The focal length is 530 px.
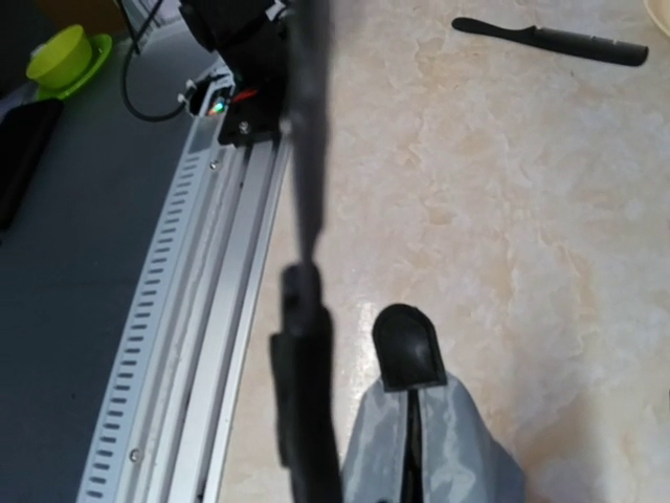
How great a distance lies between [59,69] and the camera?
0.729 m

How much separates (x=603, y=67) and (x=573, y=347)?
0.243 meters

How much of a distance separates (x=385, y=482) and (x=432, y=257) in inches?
7.38

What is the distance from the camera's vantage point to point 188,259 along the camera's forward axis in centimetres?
45.9

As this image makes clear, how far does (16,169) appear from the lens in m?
0.650

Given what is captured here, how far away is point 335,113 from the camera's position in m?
0.490

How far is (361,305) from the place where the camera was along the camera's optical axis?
0.370 m

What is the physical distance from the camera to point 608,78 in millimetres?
389

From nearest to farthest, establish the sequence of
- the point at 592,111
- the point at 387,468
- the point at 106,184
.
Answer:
the point at 387,468 → the point at 592,111 → the point at 106,184

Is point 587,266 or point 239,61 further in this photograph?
point 239,61

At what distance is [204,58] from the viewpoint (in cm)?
64.5

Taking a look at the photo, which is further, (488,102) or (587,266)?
(488,102)

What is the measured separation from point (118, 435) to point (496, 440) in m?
0.280

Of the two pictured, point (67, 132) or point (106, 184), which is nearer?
point (106, 184)

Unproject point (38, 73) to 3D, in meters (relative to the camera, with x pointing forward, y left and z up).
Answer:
(0.742, 0.451, 0.275)

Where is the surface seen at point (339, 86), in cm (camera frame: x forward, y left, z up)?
(50.9, -1.0, 16.1)

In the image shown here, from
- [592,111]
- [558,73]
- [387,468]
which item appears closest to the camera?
[387,468]

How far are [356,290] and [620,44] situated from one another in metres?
0.304

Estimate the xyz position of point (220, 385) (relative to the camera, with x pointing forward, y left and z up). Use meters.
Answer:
(0.381, 0.080, -0.097)

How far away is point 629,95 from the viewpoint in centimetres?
37.2

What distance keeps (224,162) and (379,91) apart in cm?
16.3

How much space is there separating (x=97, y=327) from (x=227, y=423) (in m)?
0.179

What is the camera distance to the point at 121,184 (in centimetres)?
56.3
